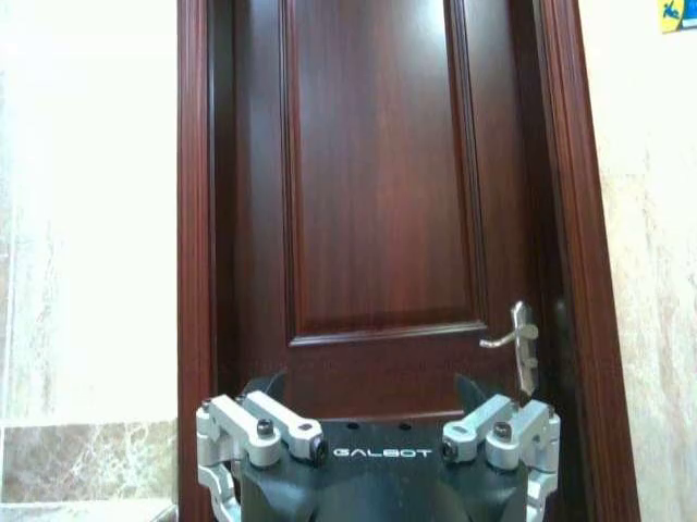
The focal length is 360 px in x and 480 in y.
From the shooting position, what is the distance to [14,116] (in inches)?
30.83

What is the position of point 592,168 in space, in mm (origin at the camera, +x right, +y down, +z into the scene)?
(446, -136, 657)

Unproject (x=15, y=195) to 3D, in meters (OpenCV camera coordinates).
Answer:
(-0.739, -0.114, 0.762)

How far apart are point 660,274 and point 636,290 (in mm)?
49

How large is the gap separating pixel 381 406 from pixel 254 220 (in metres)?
0.429

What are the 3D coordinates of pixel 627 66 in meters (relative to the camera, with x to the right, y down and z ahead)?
(0.538, -0.293, 0.692)

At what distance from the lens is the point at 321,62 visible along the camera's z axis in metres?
0.853

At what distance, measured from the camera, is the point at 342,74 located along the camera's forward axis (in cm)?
84.5

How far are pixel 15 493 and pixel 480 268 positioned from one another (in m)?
0.983

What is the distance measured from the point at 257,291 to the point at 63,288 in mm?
395

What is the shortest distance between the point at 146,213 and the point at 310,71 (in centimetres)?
44.4

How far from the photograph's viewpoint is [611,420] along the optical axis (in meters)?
0.611

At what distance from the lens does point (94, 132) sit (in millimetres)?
768

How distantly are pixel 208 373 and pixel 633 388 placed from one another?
2.578 ft

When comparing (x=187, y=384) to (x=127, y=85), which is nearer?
(x=187, y=384)

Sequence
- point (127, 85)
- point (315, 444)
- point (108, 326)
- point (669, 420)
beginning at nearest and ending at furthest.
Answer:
point (315, 444)
point (669, 420)
point (108, 326)
point (127, 85)

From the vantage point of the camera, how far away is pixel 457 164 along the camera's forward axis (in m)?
0.798

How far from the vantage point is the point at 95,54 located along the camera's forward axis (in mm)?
790

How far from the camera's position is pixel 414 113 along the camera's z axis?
82.0 centimetres

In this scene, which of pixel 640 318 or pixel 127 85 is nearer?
pixel 640 318

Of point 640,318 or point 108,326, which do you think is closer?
point 640,318

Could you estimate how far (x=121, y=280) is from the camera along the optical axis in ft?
2.372

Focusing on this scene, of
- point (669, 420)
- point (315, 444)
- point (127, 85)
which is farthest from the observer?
point (127, 85)
